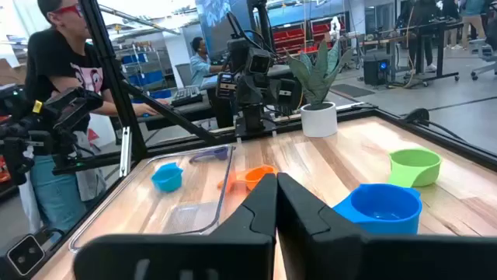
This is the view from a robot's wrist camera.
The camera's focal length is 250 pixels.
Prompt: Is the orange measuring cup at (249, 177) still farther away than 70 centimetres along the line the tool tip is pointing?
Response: No

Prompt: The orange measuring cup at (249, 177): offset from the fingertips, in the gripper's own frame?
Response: Left: 1.5 centimetres, then down: 18.4 centimetres, then forward: 34.4 centimetres

